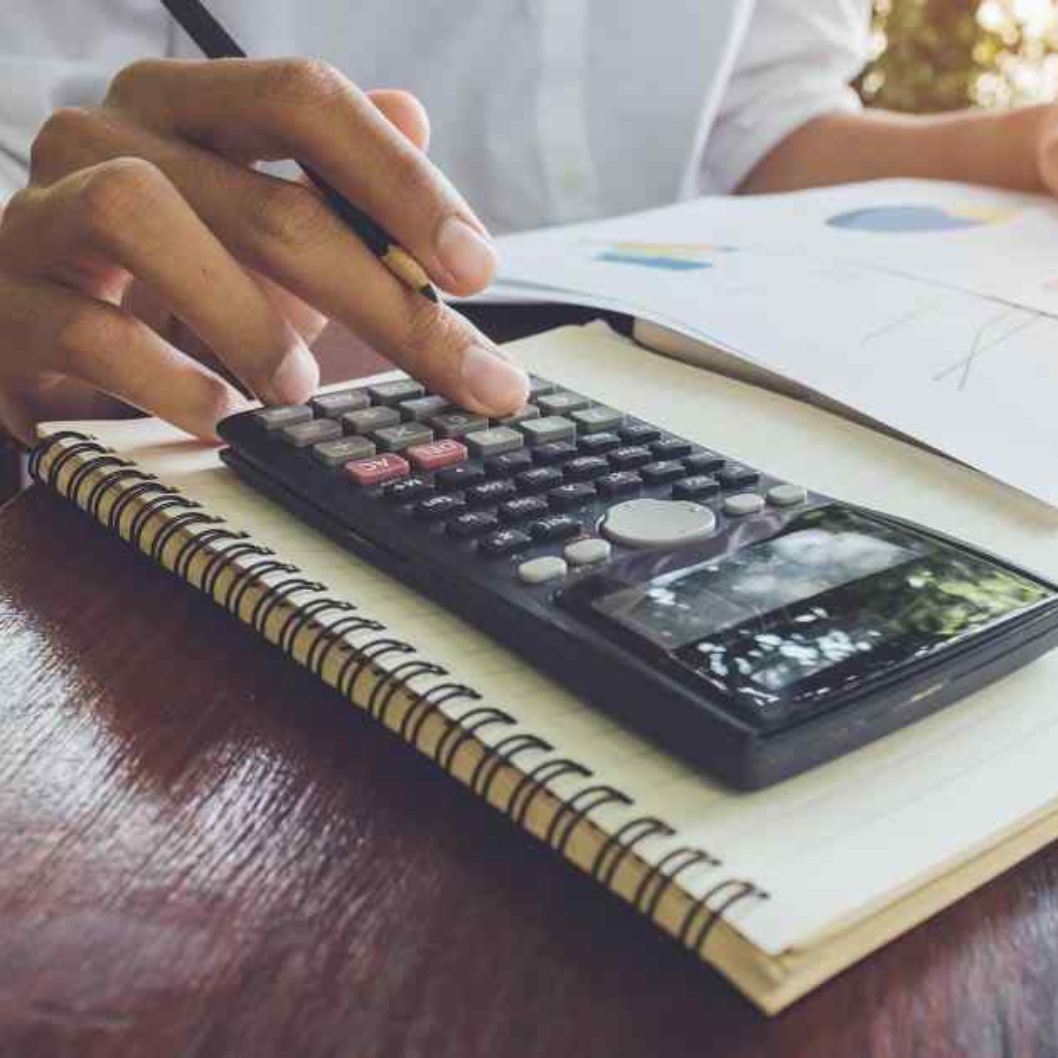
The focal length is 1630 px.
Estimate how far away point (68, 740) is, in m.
0.253
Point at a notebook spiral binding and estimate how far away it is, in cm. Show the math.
Position in the image: (388, 686)
Opposite edges: (42, 443), (728, 910)
Apparent size = √((728 − 42)² + (910 − 443)²) = 830 px
Actual size ≈ 13.5 cm
Depth = focal length × actual size / apparent size = 1630 × 13.5 / 830 = 26.5 cm
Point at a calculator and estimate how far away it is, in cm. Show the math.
Position in the image: (657, 571)
Opposite edges: (221, 425), (1015, 667)
Apparent size = √((1015 − 221)² + (667 − 425)²) = 830 px
Actual size ≈ 14.0 cm
Depth = focal length × actual size / apparent size = 1630 × 14.0 / 830 = 27.5 cm
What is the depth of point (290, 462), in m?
0.310
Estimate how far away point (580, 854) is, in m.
0.225
